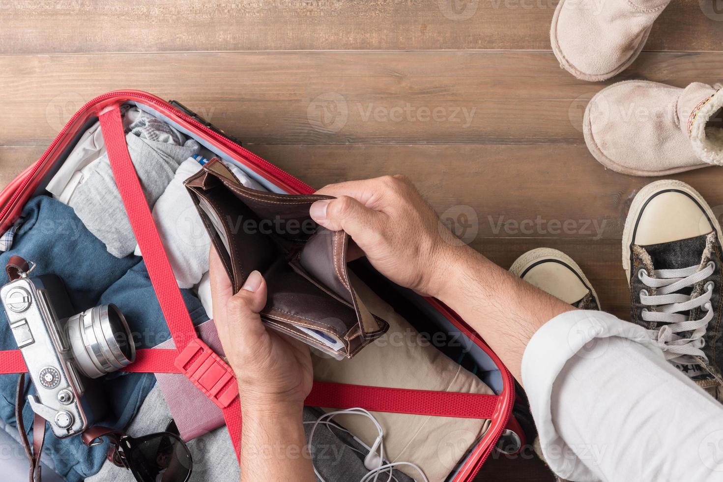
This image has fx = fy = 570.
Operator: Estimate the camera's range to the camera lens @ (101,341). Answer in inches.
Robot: 18.9 in
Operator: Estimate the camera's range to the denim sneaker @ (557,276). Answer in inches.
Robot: 24.2 in
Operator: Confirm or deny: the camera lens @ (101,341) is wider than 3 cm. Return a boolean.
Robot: True
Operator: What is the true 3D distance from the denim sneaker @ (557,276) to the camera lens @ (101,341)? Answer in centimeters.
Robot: 45.3 cm
